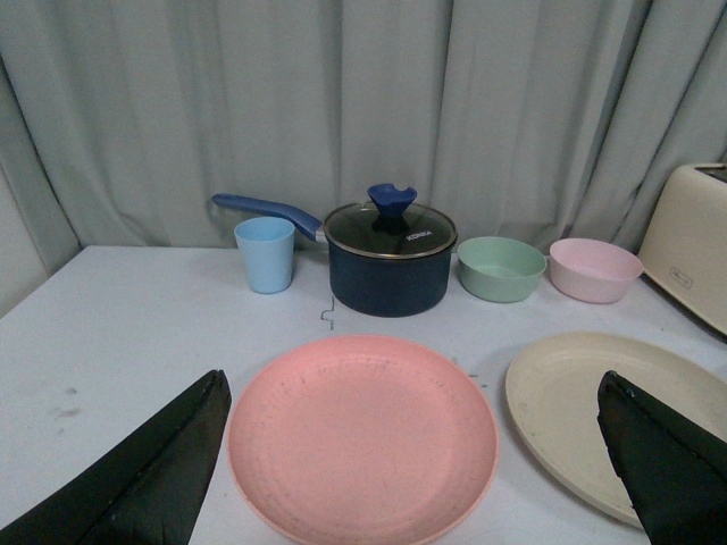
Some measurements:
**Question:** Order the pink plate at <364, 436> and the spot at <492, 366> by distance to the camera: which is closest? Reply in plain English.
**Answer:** I'd say the pink plate at <364, 436>.

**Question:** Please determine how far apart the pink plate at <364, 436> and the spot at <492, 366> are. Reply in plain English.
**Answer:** 17.3 centimetres or so.

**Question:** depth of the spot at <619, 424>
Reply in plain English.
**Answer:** Depth: 9.2 centimetres.

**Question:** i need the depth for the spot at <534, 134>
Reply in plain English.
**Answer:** Roughly 59.9 centimetres from the viewpoint.

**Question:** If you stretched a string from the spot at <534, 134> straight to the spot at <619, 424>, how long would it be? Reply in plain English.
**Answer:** ~58.1 centimetres

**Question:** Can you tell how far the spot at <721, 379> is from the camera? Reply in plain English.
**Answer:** The spot at <721, 379> sits about 44.1 centimetres away.

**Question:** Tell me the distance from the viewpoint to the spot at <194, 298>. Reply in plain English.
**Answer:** Roughly 59.6 centimetres from the viewpoint.

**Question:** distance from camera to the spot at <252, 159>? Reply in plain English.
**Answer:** Its depth is about 60.3 centimetres.

